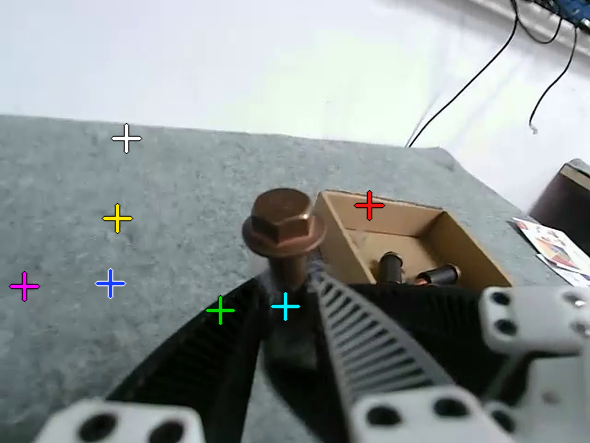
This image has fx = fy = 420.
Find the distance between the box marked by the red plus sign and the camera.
40.0 cm
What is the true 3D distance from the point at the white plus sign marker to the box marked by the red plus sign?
24.0 cm
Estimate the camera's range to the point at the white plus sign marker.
39.7 cm
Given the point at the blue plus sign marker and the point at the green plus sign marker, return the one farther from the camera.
the point at the blue plus sign marker
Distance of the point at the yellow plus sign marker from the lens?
30.5 cm
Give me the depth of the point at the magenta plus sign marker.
23.6 cm
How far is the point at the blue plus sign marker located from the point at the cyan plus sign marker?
17.9 cm
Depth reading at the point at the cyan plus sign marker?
11.6 cm
